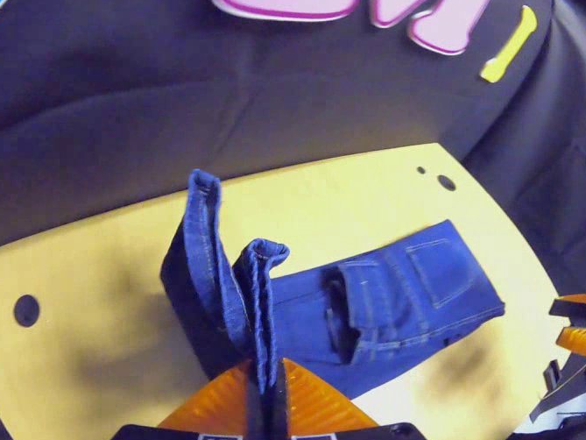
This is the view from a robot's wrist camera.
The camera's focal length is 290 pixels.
Now find how far pixel (x=109, y=279) is from pixel (x=245, y=84). Report lengths in inches. 11.6
What's the range from the camera to pixel (x=109, y=279)? Report lengths in inches. 11.3
how much further is pixel (x=379, y=314) than pixel (x=245, y=84) from the cam
Report lengths in inches. 3.9
Quick one: depth of pixel (x=337, y=106)? Report lengths in inches. 11.9
